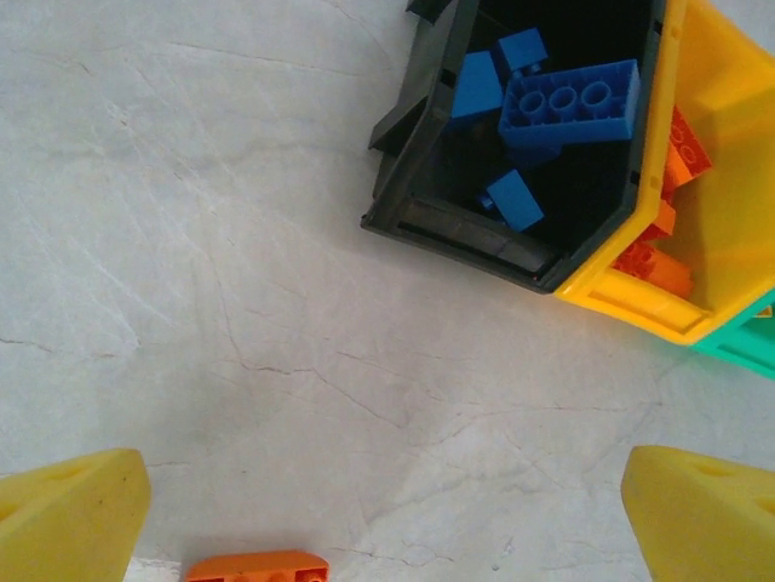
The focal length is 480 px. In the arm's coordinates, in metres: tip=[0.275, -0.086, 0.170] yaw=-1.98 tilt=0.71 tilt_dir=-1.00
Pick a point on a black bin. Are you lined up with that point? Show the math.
Black bin: at (412, 206)
Where the gripper would land if lowered straight down: (247, 398)
Offset right in the image ≈ 0.067 m
Offset up in the image ≈ 0.090 m
Image right, in the arm's axes = (cos(yaw), sin(yaw)) = (cos(-1.98), sin(-1.98)) = (-0.398, -0.917)
Image up, in the arm's axes = (-sin(yaw), cos(yaw)) = (0.917, -0.398)
Move = offset right * image right + offset up * image up = 0.067 * (-0.398, -0.917) + 0.090 * (0.917, -0.398) = (0.056, -0.097) m
Target = tip + move = (0.275, -0.086) + (0.056, -0.097) = (0.331, -0.183) m
Distance to move = sqrt(0.056^2 + (-0.097)^2) = 0.112 m
Lined up (within 0.02 m)? 0.112 >= 0.02, so no
